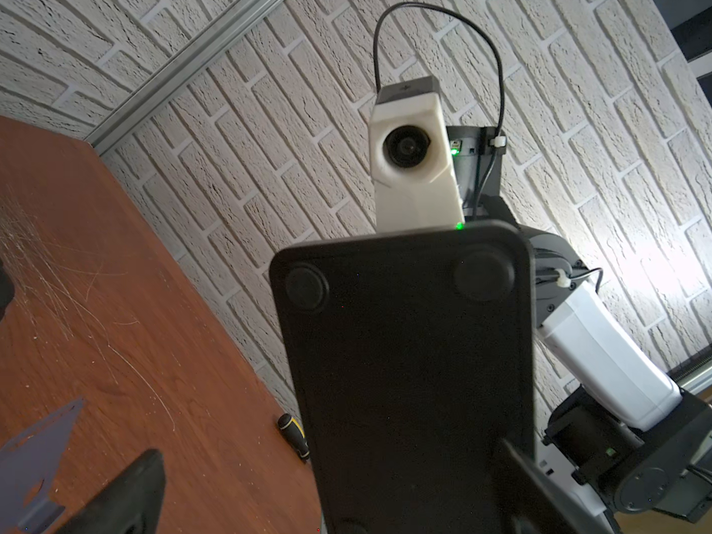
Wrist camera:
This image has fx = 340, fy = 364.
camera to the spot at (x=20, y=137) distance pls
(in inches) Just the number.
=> 16.5
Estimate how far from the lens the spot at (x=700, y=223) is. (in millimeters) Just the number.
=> 687
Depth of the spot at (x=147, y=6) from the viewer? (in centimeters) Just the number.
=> 47.0
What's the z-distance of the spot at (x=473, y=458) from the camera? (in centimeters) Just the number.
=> 10.2
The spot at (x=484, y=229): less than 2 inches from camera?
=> No.
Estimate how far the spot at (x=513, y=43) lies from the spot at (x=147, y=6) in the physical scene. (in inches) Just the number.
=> 24.0
